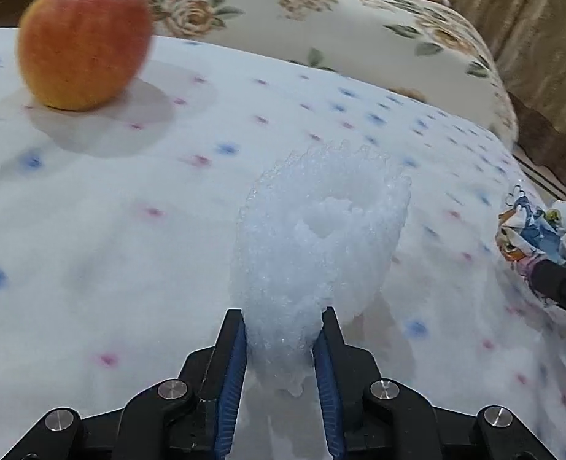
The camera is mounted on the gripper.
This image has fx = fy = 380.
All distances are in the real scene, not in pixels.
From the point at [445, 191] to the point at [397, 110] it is 4.2 inches.
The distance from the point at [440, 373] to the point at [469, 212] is 5.4 inches.
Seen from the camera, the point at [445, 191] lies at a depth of 10.2 inches.
